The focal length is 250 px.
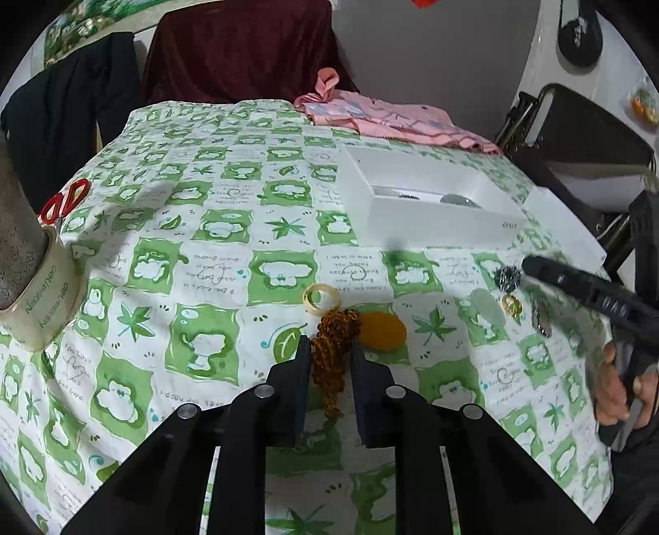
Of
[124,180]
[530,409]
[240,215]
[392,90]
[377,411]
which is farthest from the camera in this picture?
[392,90]

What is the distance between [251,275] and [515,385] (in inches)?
7.67

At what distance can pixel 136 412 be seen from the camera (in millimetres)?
88

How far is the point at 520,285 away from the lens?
0.199m

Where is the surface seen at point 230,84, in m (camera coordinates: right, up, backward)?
(-0.227, 0.445, -0.415)

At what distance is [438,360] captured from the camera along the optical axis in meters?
0.139

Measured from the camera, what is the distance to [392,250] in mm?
196

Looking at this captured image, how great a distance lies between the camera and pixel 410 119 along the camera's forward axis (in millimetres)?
441

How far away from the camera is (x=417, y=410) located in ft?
0.205

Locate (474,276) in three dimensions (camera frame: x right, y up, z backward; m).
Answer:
(0.123, 0.003, -0.193)

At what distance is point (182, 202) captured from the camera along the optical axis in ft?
0.640

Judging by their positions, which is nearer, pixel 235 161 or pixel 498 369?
pixel 498 369

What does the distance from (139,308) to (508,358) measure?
25.0cm

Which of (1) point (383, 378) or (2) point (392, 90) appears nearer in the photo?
(1) point (383, 378)

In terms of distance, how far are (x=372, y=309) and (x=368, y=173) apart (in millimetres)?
154

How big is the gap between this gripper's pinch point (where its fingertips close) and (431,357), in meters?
0.063

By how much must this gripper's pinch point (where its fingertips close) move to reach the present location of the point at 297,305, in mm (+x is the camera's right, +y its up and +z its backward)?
(-20, 20, -18)

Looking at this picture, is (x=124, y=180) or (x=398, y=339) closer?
(x=398, y=339)

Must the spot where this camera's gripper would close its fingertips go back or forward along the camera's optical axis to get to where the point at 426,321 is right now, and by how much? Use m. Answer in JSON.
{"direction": "forward", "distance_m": 0.026}

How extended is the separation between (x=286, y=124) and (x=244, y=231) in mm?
281

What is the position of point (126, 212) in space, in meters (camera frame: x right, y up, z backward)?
(-0.190, 0.063, -0.173)

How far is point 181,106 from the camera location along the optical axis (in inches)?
15.28

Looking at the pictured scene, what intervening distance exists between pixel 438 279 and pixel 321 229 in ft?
0.328

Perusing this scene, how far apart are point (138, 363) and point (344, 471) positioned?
12.0 cm

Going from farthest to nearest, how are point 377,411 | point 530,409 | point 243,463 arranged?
point 530,409, point 377,411, point 243,463

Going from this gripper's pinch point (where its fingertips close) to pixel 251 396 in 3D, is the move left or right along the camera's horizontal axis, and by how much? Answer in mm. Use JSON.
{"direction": "left", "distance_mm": 24}

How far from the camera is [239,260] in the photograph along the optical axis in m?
0.162
